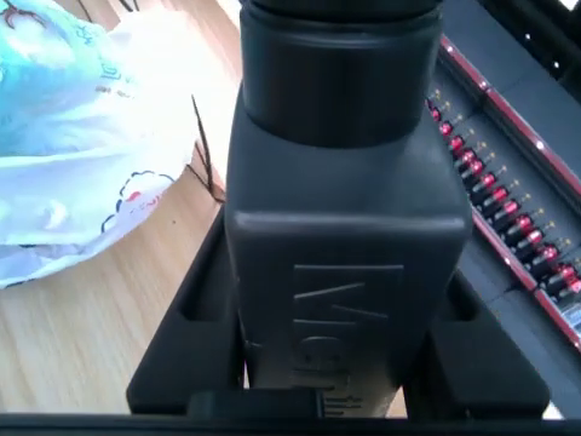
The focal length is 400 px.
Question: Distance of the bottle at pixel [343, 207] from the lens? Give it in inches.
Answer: 2.2 in.

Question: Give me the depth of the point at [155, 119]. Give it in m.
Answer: 0.329 m.

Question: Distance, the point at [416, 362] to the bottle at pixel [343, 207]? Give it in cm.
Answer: 4.7 cm.

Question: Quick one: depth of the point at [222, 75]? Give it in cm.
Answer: 63.1 cm.

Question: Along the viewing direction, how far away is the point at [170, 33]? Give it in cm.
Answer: 35.8 cm.

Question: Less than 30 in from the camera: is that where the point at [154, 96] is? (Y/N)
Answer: Y.

